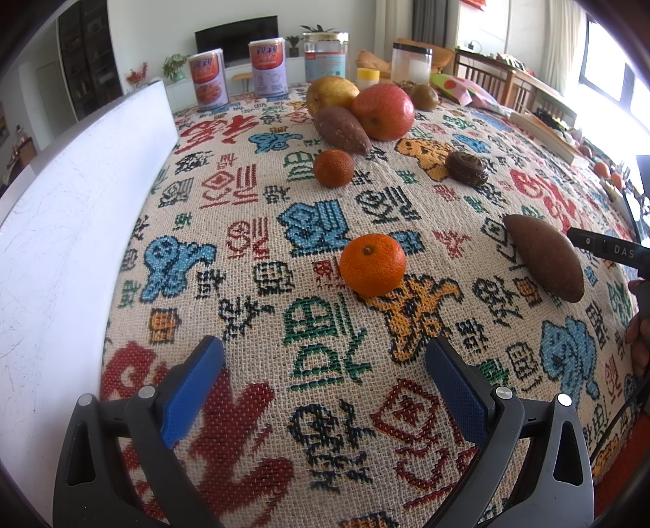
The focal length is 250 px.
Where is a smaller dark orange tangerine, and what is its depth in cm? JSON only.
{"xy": [333, 169], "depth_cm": 17.1}
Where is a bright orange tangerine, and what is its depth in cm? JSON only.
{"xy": [373, 264], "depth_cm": 11.5}
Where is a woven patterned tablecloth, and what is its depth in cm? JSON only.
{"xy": [284, 211], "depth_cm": 17.2}
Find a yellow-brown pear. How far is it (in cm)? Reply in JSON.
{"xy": [329, 91], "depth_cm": 22.9}
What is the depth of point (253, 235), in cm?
15.9
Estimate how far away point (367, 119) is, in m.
0.22
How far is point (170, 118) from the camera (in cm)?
24.4
